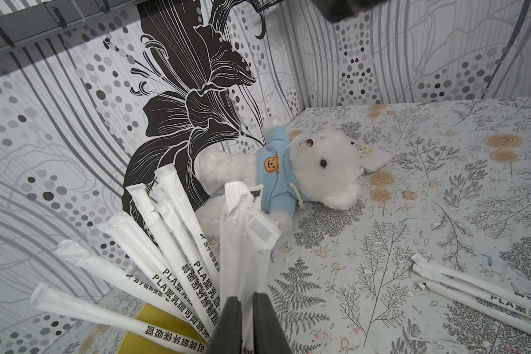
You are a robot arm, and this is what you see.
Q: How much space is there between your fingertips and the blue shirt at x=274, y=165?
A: 30 cm
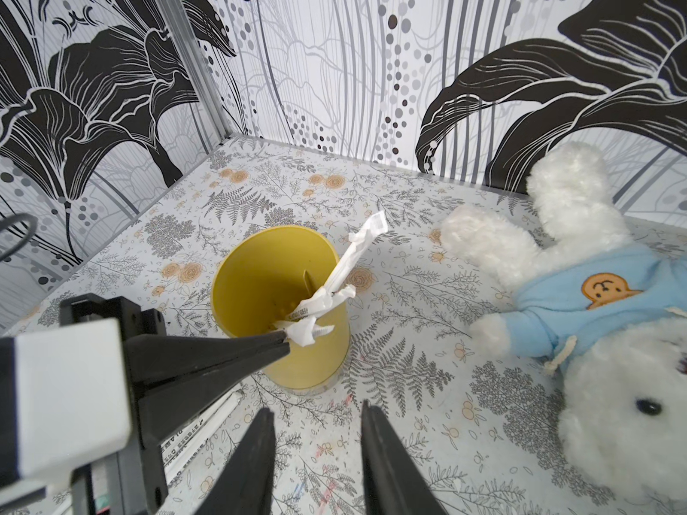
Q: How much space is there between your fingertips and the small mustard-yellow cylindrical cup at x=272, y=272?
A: 23 cm
